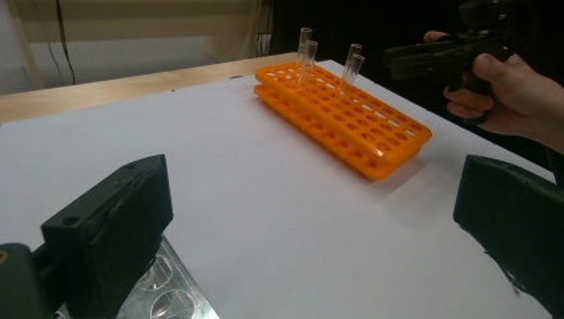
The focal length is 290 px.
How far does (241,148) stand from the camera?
356mm

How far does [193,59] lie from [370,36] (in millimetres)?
1369

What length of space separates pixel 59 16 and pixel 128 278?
1524mm

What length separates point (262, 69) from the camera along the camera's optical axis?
1.431 ft

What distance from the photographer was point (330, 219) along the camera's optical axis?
29.3cm

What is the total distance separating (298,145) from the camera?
0.383 metres

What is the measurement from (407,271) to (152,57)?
7.000ft

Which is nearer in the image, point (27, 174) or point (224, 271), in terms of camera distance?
point (224, 271)

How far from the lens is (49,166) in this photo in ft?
0.901

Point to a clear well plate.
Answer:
(160, 294)

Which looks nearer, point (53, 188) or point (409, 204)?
point (53, 188)

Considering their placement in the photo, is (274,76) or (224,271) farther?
(274,76)

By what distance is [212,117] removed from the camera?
0.395 m

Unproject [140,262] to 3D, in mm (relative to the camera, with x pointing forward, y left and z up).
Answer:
(73, 36, -27)

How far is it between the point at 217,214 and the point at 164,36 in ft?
5.012

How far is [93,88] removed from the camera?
1.398 feet

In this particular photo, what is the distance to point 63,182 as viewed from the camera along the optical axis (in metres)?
0.264

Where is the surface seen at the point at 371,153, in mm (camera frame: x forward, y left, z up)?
(328, -104, 6)
